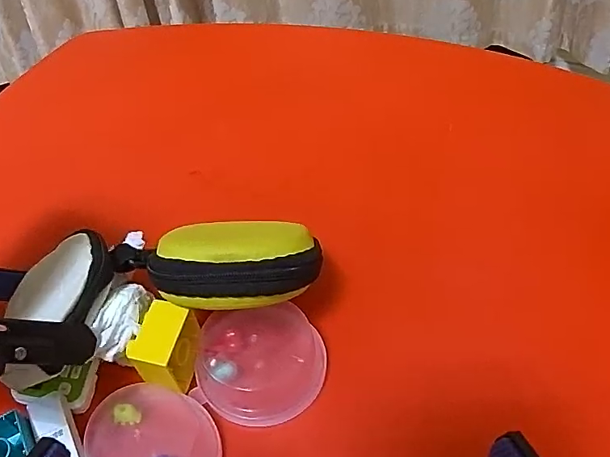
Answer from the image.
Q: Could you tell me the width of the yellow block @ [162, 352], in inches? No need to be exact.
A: 1
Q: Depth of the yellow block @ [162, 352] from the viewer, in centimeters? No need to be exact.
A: 21
